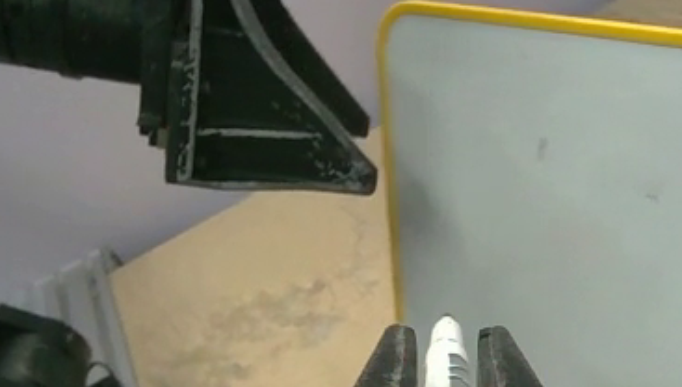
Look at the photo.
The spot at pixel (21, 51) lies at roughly 35.7cm from the camera.
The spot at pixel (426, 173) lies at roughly 41.0cm from the camera.
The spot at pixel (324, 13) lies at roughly 80.9cm from the camera.
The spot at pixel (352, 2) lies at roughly 81.3cm from the camera.
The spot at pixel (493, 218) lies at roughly 38.2cm from the camera.
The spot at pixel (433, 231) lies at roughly 41.7cm from the camera.
